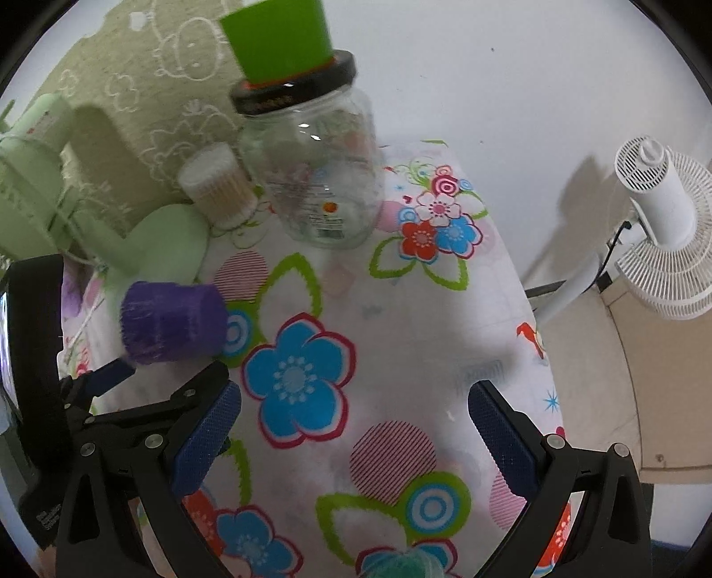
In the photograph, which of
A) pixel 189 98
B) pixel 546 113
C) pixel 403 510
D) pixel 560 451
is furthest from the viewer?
pixel 546 113

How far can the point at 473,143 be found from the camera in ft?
0.96

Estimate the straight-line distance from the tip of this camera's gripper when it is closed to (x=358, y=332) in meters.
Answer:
0.07

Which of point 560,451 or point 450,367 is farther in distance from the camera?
point 450,367

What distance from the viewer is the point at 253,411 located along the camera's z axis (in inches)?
7.05

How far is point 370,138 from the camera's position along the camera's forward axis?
152 millimetres

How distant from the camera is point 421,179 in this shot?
0.797ft

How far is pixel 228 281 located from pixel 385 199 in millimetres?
161

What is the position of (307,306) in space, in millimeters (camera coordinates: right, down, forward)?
(-36, 1, 206)

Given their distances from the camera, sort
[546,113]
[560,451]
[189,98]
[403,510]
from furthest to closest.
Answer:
1. [546,113]
2. [189,98]
3. [403,510]
4. [560,451]

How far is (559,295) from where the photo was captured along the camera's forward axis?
17.77 inches

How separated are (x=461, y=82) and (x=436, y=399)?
317 millimetres

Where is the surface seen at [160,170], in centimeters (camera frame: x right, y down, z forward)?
(-23.4, -16.3, 24.0)

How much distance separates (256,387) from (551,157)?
502mm

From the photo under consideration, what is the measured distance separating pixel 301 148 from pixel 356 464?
19.3cm

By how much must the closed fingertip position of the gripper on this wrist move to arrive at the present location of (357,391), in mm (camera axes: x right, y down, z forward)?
(1, 21, 46)

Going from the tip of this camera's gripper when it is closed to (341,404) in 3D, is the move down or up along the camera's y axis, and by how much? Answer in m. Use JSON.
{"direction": "down", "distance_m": 0.030}

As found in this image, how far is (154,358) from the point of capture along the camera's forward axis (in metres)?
0.17

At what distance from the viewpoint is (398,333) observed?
0.19 m

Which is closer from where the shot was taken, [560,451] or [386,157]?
[560,451]

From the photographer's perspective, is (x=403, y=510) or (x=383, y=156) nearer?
(x=403, y=510)

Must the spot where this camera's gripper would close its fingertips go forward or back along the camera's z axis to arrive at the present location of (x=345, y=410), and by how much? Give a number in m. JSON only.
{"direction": "forward", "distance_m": 0.042}

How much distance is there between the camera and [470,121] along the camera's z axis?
25.9 centimetres

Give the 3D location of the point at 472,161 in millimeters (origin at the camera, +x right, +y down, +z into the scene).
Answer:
(166, -200, 319)

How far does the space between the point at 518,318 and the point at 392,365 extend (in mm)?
100

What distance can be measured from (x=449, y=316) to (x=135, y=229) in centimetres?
38.0

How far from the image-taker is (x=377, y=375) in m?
0.18
